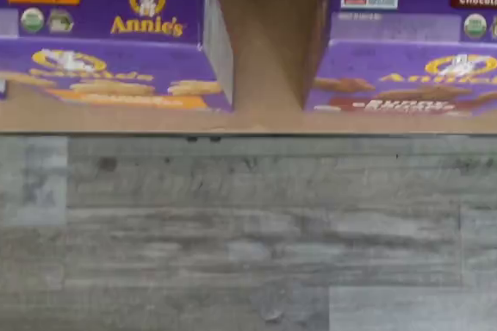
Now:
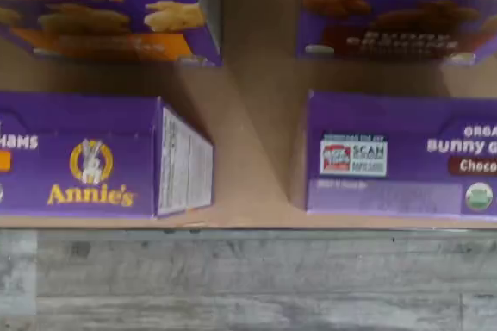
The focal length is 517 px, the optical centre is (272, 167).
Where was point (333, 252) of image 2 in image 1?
[341, 168]
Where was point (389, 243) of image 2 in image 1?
[393, 159]
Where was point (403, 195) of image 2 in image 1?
[411, 25]
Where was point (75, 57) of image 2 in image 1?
out of view
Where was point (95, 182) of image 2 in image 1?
[150, 14]
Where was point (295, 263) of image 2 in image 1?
[305, 178]
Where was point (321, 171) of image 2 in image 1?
[342, 5]
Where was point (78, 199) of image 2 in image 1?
[137, 29]
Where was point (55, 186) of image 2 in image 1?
[117, 18]
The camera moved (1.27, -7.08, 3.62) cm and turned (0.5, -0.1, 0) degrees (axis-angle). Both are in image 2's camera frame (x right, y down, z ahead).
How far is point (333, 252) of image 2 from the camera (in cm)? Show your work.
In image 1: (341, 168)
Lens distortion: small
Without the rotation = (341, 168) rotated by (-0.5, 0.1, 0) degrees = (342, 173)
Disparity in y = 173 - 252 = -79 px
Pixels from centre = 173 - 167 = 6 px
Depth = (focal length · move down - pixels from centre · move ahead) / disparity = (517 · (-7.08) - 6 · 3.62) / (-79) = (-3660.36 - 21.72) / (-79) = -3682.08 / (-79) = 46.6 cm
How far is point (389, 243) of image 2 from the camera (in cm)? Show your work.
In image 1: (393, 159)
Lens distortion: small
Without the rotation = (393, 159) rotated by (-0.5, 0.1, 0) degrees = (394, 164)
Disparity in y = 164 - 243 = -79 px
Pixels from centre = 164 - 167 = -3 px
Depth = (focal length · move down - pixels from centre · move ahead) / disparity = (517 · (-7.08) - (-3) · 3.62) / (-79) = (-3660.36 - (-10.86)) / (-79) = -3649.5 / (-79) = 46.2 cm
